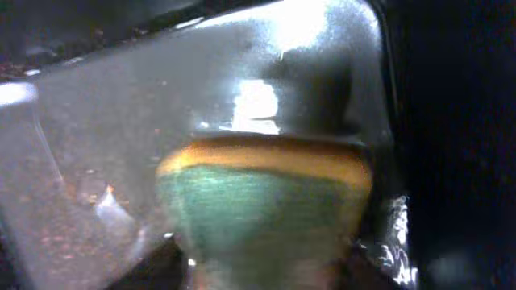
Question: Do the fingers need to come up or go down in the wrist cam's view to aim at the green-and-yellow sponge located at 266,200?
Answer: Go up to aim at the green-and-yellow sponge located at 266,200.

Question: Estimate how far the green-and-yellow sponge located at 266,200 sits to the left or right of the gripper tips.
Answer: About 0.003 m to the right, I think.

